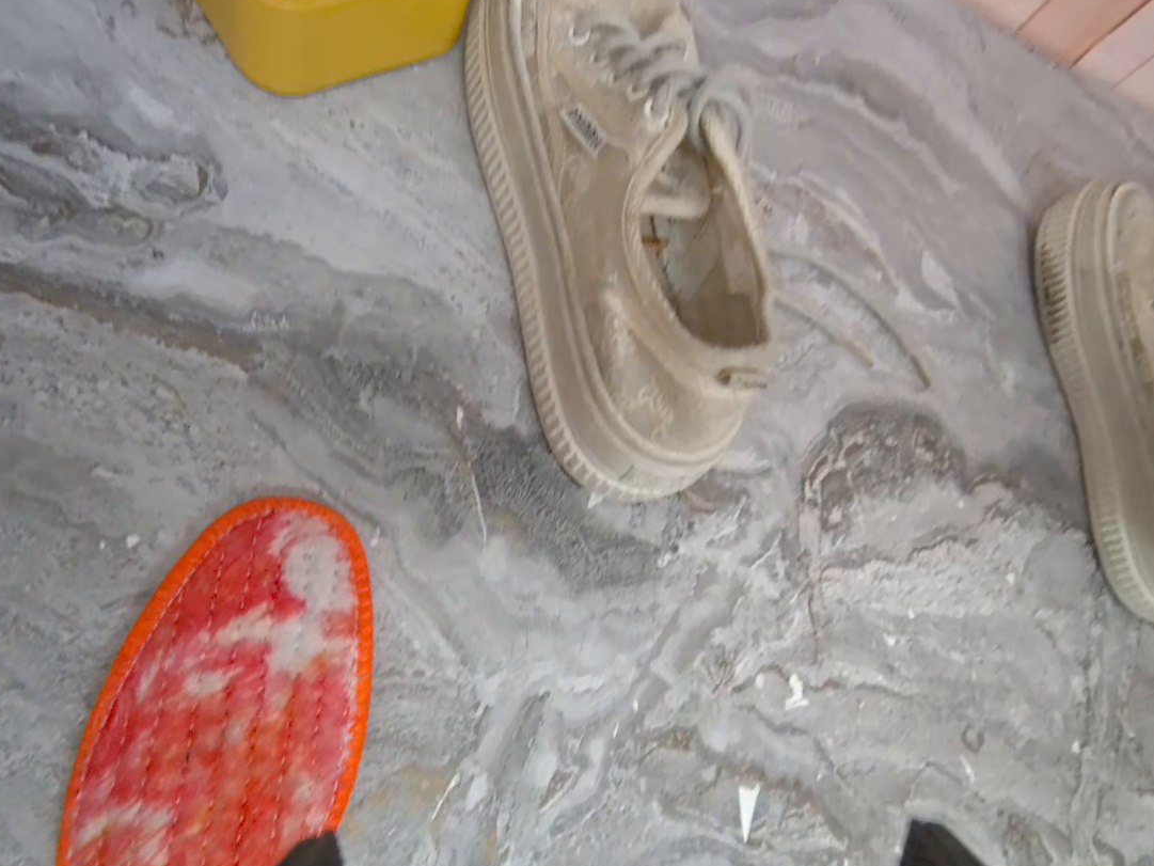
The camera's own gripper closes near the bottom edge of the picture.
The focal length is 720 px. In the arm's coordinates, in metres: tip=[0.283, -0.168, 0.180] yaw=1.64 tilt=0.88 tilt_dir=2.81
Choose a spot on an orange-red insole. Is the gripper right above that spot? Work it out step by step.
Orange-red insole: pixel (224, 734)
Spot straight below the gripper: (408, 766)
Error right in the image ≈ -0.055 m
Error up in the image ≈ 0.011 m
Image right, in the arm's axes = (cos(yaw), sin(yaw)) = (cos(1.64), sin(1.64)) = (-0.069, 0.998)
Image up, in the arm's axes = (-sin(yaw), cos(yaw)) = (-0.998, -0.069)
Move = error right × image right + error up × image up = -0.055 × (-0.069, 0.998) + 0.011 × (-0.998, -0.069) = (-0.007, -0.056) m
New position = tip + move = (0.283, -0.168) + (-0.007, -0.056) = (0.276, -0.224) m
Distance to move = √((-0.007)² + (-0.056)²) = 0.056 m
Lined up (within 0.02 m)? 0.056 ≥ 0.02, so no
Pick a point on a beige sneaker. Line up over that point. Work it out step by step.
Beige sneaker: pixel (609, 128)
Spot straight below the gripper: (408, 766)
Error right in the image ≈ 0.037 m
Error up in the image ≈ 0.194 m
Image right, in the arm's axes = (cos(yaw), sin(yaw)) = (cos(1.64), sin(1.64)) = (-0.069, 0.998)
Image up, in the arm's axes = (-sin(yaw), cos(yaw)) = (-0.998, -0.069)
Move = error right × image right + error up × image up = 0.037 × (-0.069, 0.998) + 0.194 × (-0.998, -0.069) = (-0.196, 0.024) m
New position = tip + move = (0.283, -0.168) + (-0.196, 0.024) = (0.087, -0.144) m
Distance to move = √((-0.196)² + 0.024²) = 0.197 m
Lined up to begin with (within 0.02 m)? 0.197 ≥ 0.02, so no
